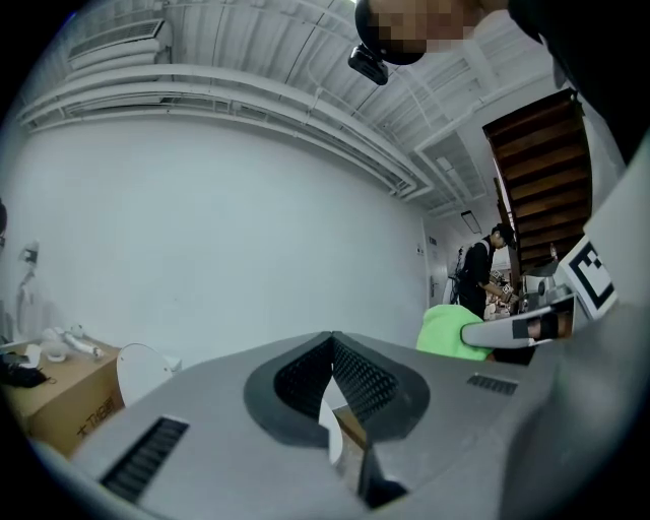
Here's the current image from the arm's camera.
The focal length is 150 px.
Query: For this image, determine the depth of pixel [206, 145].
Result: approx. 36 inches
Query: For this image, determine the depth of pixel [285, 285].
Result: approx. 43 inches
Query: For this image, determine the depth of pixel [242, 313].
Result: approx. 36 inches
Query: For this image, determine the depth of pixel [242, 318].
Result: approx. 35 inches
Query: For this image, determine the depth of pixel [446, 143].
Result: approx. 47 inches
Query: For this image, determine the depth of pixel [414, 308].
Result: approx. 72 inches
